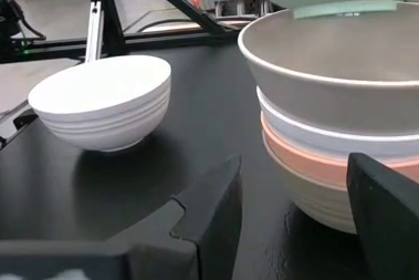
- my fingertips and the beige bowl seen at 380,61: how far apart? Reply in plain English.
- From the end effector fingertips to the beige bowl seen at 380,61 it is 214 millimetres.
